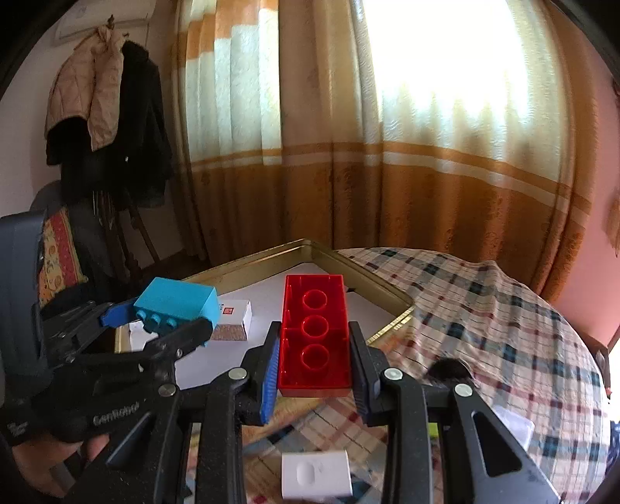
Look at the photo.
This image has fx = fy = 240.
From the look of it, the point at <344, 247> is 83.4 centimetres from the camera.
In this image, the depth of the point at <495, 130> is roughly 36.6 centimetres.
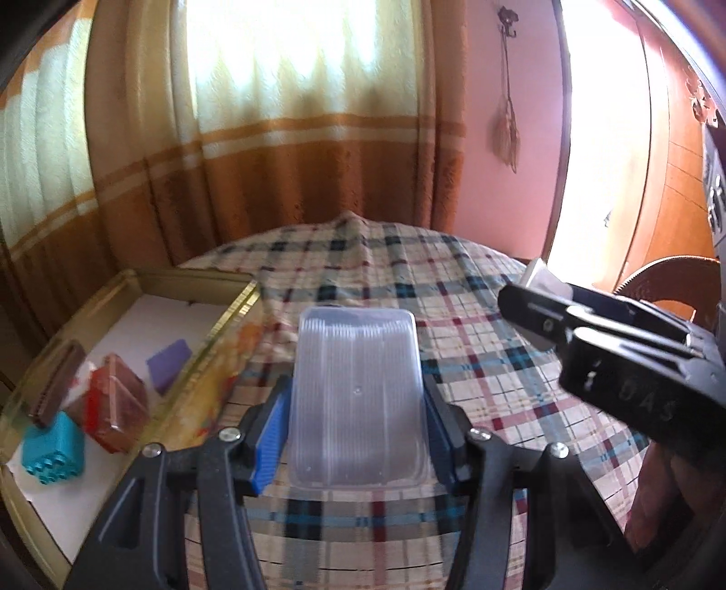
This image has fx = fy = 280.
From the look of it, the point at <258, 445> is 7.2 centimetres from the camera.
In this image, the depth of the point at <574, 327> is roughly 7.8 centimetres.
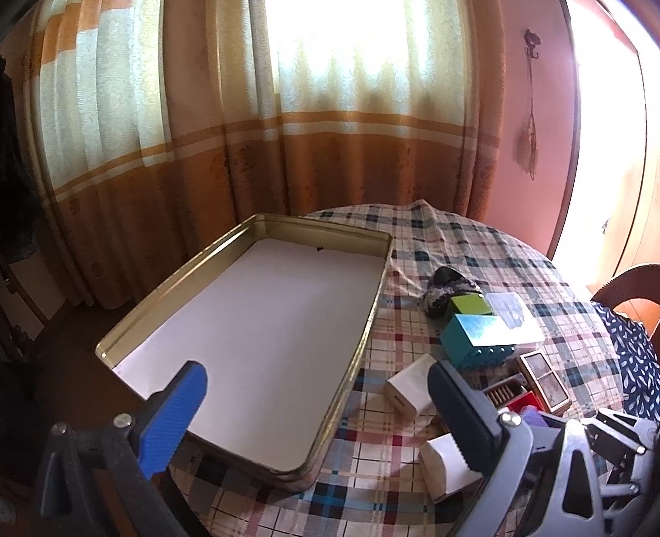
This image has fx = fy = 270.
From the look of it, the point at <155, 283> is 94.9 centimetres from the camera.
In this image, the depth of the point at <422, 453> is roughly 14.3 centimetres.
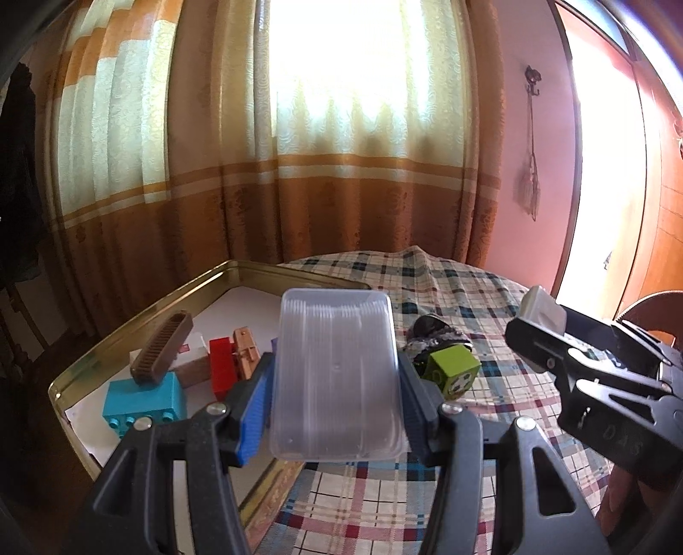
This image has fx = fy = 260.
From the look of it, the point at <360, 185> is 65.9 centimetres from the camera.
In this image, the depth of the point at <199, 306> is roughly 28.6 centimetres.
